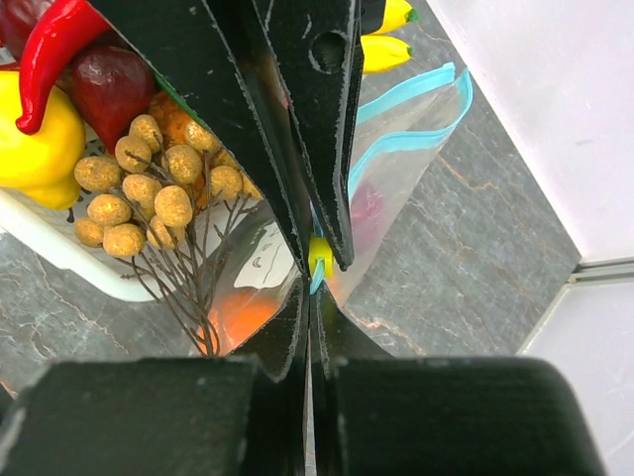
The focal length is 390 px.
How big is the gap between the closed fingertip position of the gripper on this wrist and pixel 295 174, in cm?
5.3

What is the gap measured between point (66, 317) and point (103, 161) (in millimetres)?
158

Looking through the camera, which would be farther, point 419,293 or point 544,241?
point 544,241

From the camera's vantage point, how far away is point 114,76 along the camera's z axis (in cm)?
23.5

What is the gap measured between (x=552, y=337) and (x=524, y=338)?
7.0cm

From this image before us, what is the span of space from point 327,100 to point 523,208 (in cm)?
61.4

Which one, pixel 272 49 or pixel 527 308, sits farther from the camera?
pixel 527 308

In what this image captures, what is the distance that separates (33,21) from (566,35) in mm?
603

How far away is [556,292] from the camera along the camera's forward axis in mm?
604

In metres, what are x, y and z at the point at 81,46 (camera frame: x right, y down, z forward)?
(-0.138, -0.114, 0.226)

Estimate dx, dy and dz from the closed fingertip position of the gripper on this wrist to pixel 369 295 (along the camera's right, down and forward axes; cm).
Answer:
(6.5, 4.5, 30.7)

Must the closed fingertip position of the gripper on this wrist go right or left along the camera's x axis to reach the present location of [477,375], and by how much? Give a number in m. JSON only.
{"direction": "right", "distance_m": 0.016}

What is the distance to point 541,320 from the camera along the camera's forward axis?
0.582 m

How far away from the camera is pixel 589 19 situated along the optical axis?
0.493m

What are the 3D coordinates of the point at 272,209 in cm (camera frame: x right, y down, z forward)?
(-1.2, -0.9, 11.4)

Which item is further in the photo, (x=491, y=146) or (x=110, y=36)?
(x=491, y=146)

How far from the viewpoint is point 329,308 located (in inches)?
4.50

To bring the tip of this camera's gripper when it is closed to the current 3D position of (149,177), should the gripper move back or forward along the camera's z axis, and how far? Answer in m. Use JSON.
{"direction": "forward", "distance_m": 0.090}

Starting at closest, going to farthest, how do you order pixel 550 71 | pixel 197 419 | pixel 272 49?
pixel 197 419, pixel 272 49, pixel 550 71

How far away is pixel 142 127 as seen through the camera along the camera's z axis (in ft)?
0.817

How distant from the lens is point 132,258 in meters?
0.253

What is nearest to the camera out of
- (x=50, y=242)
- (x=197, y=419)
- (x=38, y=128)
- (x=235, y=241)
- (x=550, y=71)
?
(x=197, y=419)

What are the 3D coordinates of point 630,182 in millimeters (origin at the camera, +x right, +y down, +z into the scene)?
(459, -81, 557)

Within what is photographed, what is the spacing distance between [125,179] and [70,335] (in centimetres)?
17.1

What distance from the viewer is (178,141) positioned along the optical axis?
0.892 ft

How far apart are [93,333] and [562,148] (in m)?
0.673

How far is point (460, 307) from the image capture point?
1.680 ft
